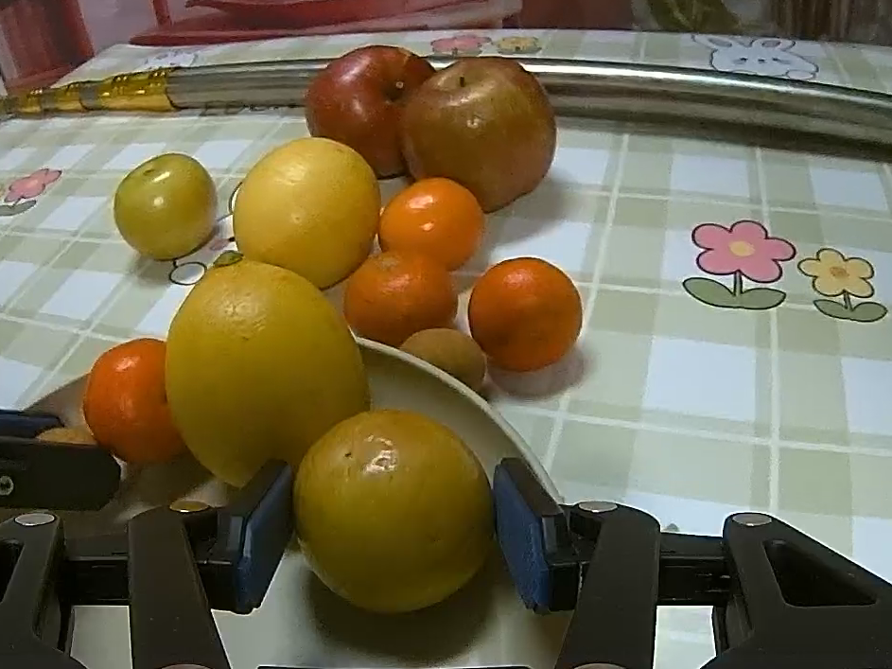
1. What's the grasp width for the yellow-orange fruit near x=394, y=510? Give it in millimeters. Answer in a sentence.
To grasp the yellow-orange fruit near x=394, y=510, the gripper must open about 39mm.
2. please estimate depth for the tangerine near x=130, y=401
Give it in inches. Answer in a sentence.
The tangerine near x=130, y=401 sits 7.6in from the camera.
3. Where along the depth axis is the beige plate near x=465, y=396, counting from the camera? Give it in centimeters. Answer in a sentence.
The distance from the camera to the beige plate near x=465, y=396 is 17.9cm.
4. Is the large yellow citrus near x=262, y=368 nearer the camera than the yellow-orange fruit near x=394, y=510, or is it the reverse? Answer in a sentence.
Between the yellow-orange fruit near x=394, y=510 and the large yellow citrus near x=262, y=368, the nearer to the camera turns out to be the yellow-orange fruit.
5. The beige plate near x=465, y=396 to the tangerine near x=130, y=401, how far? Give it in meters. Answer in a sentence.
In the real scene, the beige plate near x=465, y=396 and the tangerine near x=130, y=401 are separated by 0.095m, point to point.
